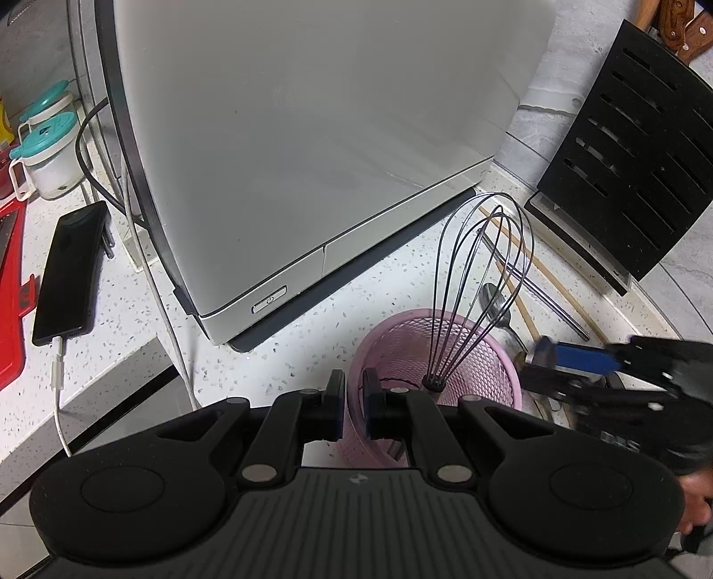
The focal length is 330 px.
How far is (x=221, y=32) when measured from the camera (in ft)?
0.24

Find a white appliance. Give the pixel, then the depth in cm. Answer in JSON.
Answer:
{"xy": [312, 156], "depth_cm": 15.4}

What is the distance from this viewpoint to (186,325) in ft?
0.80

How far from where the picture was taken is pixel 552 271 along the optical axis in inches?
13.97

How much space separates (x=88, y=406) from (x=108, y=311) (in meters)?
0.09

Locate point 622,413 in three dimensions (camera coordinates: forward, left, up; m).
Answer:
(0.120, -0.134, -0.060)

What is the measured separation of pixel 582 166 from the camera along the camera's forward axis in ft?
0.87

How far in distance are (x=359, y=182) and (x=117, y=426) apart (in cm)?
34.4

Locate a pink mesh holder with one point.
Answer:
(392, 356)

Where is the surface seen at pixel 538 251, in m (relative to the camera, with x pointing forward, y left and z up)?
(0.370, -0.227, 0.055)

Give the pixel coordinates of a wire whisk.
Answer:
(483, 267)

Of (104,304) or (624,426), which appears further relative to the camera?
(104,304)

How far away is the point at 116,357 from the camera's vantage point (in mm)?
217

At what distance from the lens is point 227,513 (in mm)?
46

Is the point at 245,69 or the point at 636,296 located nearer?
the point at 245,69

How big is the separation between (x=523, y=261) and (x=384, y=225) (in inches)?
7.36

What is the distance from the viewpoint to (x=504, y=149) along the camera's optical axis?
1.219 ft

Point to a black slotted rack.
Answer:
(633, 148)

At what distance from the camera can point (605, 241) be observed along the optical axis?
284 millimetres

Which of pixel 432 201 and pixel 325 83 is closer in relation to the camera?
pixel 325 83

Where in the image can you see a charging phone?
(69, 272)

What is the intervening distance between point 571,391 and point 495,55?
24.5 centimetres
